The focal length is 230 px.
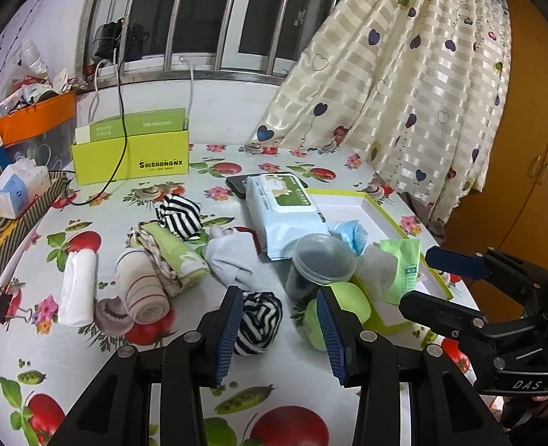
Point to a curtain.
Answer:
[409,96]

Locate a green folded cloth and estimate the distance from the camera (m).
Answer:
(175, 256), 0.238 m

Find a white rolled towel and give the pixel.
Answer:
[78, 286]

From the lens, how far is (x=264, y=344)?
7.51 inches

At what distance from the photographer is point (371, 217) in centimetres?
43.8

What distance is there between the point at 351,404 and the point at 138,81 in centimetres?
77.1

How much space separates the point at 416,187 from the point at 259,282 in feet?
2.86

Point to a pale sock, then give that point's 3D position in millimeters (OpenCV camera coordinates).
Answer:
(231, 260), at (-43, 38, 227)

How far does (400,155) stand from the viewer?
77.5 centimetres

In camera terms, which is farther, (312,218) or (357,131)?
(357,131)

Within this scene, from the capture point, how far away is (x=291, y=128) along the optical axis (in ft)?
2.00

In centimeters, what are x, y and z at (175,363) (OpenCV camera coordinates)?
(-3.3, 4.6, 6.0)

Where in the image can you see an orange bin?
(34, 115)

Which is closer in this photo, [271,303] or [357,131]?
[271,303]

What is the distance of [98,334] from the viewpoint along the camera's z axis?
0.543ft

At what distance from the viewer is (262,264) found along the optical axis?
294mm

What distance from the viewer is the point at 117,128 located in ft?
1.13

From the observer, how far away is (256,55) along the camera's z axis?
21.65 inches

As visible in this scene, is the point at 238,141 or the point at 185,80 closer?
the point at 185,80

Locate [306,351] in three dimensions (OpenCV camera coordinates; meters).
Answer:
(0.033, 0.130, 0.205)

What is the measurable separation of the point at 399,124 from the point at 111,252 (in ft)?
2.57

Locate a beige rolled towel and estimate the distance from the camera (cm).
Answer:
[138, 286], 18.0 cm

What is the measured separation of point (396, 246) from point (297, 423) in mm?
281
